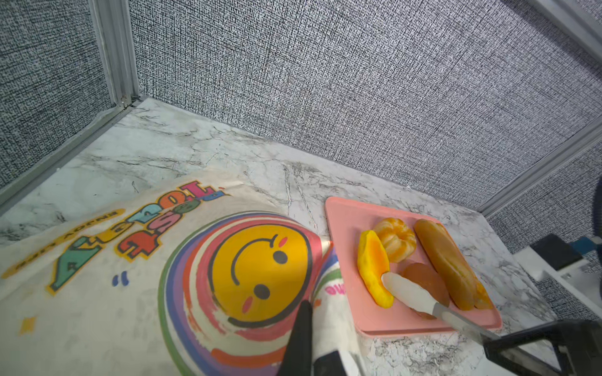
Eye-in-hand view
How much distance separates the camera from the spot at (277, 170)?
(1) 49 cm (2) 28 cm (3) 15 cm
(1)

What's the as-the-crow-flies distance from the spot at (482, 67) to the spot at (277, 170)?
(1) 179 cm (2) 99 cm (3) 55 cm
(3)

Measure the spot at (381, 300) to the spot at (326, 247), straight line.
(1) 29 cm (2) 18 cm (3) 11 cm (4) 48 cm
(1)

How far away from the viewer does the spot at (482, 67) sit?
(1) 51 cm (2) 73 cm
(1)

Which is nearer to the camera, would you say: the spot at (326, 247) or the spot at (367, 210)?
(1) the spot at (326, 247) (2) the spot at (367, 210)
(1)

